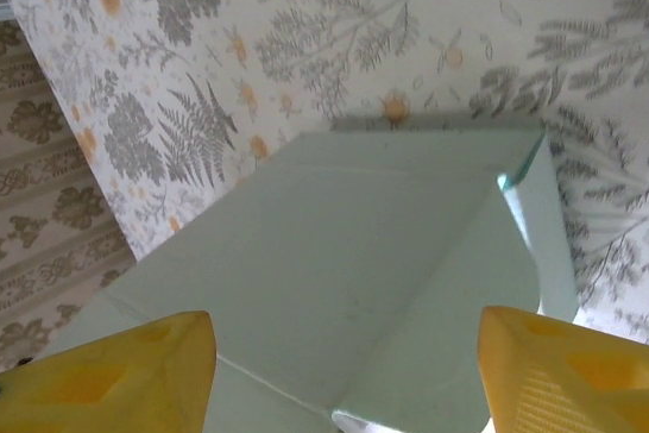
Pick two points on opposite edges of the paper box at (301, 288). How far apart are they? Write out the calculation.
True span ≈ 23.2 cm
Opposite edges: (96, 295), (573, 280)
Apparent span = √((573 − 96)² + (295 − 280)²) = 477 px
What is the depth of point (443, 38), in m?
0.230
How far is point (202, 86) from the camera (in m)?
0.384
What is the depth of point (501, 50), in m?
0.214
